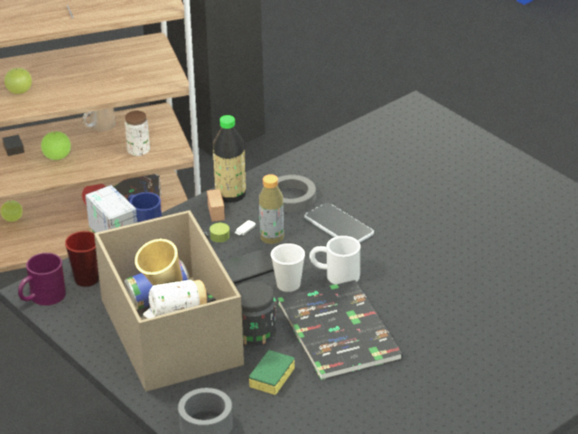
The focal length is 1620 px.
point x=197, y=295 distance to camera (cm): 307
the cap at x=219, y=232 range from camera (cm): 347
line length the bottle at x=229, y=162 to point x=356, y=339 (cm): 56
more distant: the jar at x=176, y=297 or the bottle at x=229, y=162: bottle
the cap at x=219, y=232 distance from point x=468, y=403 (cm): 71
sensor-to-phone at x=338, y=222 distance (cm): 351
